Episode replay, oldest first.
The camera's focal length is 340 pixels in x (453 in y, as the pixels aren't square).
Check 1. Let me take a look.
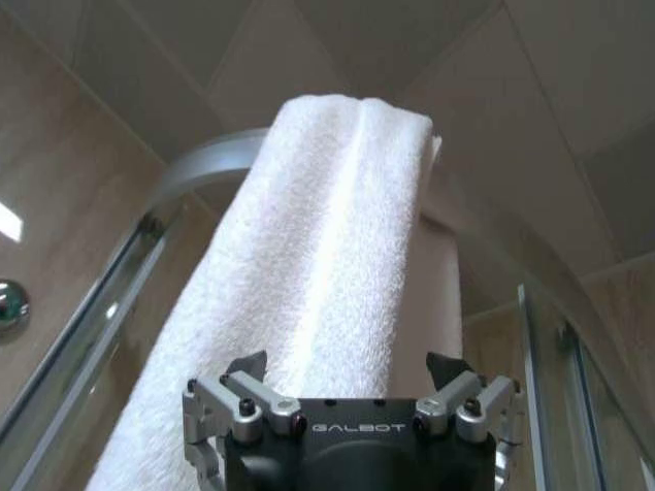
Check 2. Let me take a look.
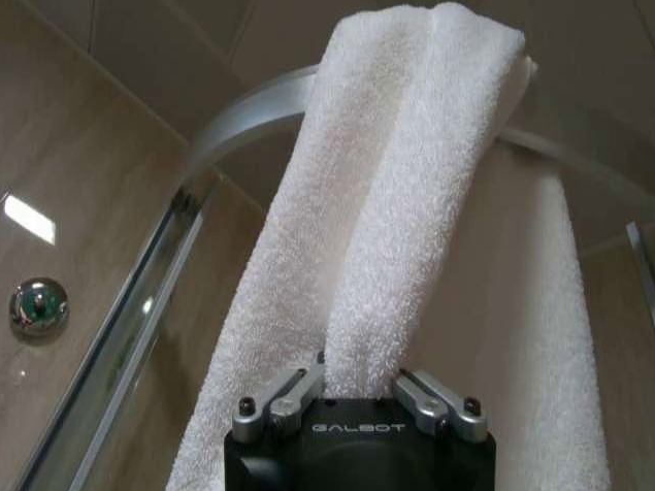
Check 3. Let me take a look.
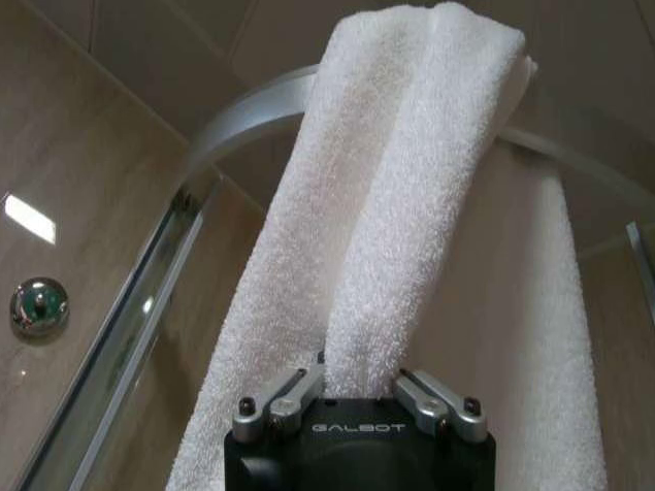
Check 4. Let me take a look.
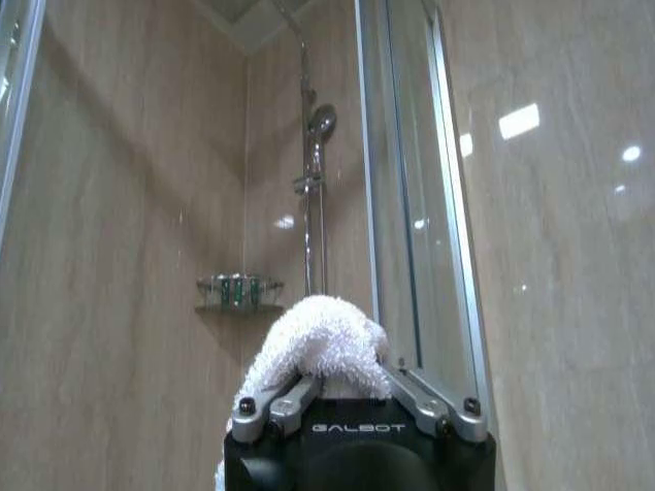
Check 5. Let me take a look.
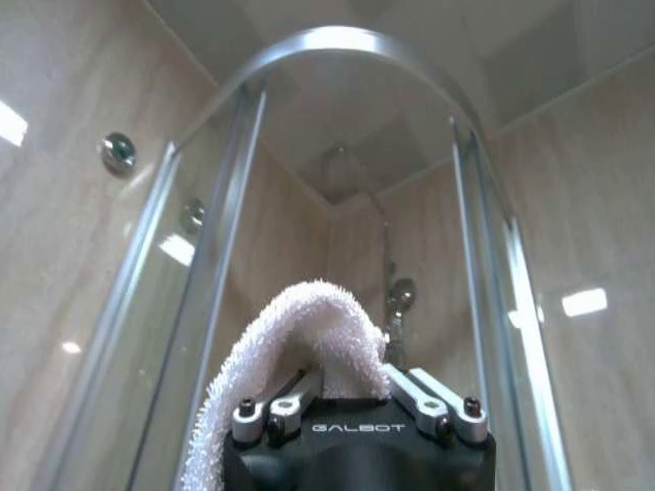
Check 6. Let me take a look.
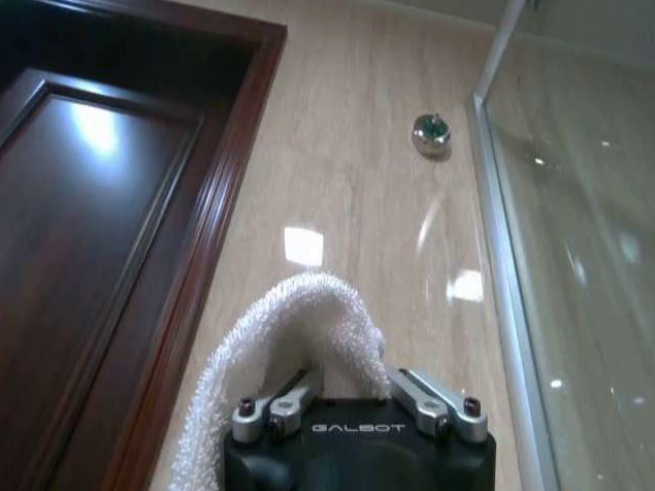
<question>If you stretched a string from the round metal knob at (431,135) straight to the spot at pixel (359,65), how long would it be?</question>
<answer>28.6 cm.</answer>
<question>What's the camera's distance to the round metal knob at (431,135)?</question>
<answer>82.2 cm.</answer>
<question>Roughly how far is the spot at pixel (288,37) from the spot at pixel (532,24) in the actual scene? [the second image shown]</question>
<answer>46.3 cm.</answer>
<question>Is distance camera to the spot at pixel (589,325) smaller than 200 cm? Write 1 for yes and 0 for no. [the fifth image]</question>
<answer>1</answer>
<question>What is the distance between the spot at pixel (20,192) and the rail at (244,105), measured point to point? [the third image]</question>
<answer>70.9 cm.</answer>
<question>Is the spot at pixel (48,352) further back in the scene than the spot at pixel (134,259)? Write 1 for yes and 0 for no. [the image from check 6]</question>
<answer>0</answer>
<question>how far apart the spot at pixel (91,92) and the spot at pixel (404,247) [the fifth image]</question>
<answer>120.6 cm.</answer>
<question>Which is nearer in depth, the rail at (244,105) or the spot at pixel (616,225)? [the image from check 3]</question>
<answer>The rail at (244,105).</answer>
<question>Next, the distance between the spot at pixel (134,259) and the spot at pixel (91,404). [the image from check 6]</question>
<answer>23.5 cm.</answer>
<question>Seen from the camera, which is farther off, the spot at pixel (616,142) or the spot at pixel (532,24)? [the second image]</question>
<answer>The spot at pixel (532,24).</answer>
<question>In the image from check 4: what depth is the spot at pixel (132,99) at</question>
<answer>112.6 cm.</answer>
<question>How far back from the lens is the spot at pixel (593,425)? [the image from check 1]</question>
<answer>37.9 cm.</answer>
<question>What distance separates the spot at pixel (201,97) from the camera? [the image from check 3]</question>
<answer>87.6 cm.</answer>
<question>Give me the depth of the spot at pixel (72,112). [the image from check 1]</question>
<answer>96.9 cm.</answer>
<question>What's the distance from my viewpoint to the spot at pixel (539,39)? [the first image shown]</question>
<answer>59.0 cm.</answer>
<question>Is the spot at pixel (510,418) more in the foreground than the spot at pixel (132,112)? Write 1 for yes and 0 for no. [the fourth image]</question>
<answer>1</answer>
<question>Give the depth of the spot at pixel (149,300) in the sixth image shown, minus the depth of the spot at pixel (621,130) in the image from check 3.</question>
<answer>34.5 cm.</answer>
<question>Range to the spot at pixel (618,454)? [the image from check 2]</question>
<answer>64.1 cm.</answer>
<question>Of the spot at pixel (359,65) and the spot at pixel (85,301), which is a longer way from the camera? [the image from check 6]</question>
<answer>The spot at pixel (359,65).</answer>
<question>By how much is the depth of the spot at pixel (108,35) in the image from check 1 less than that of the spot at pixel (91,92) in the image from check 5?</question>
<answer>22.1 cm.</answer>
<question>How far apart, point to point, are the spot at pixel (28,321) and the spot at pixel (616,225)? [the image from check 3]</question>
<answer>131.0 cm.</answer>
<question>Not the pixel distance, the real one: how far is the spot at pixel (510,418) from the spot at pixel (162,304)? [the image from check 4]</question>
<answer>98.7 cm.</answer>
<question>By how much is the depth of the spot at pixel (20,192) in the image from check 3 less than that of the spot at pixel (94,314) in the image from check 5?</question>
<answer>13.3 cm.</answer>
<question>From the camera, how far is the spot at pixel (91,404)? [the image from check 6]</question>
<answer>54.9 cm.</answer>
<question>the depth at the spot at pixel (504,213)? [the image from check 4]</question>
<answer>83.7 cm.</answer>
